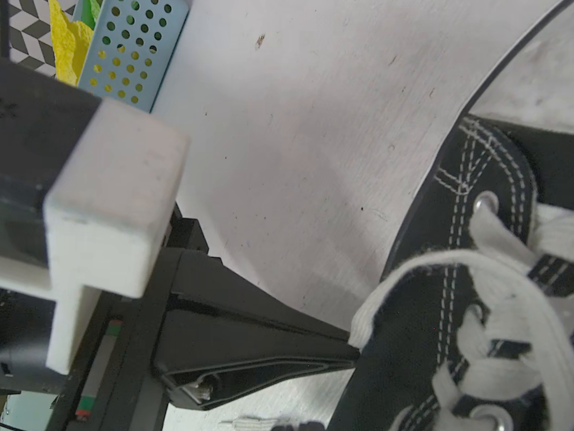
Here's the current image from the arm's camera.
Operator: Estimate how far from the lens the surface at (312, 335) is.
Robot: 150 mm
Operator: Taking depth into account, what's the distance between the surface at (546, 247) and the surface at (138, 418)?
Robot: 132 mm
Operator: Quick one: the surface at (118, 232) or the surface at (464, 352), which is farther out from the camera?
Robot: The surface at (464, 352)
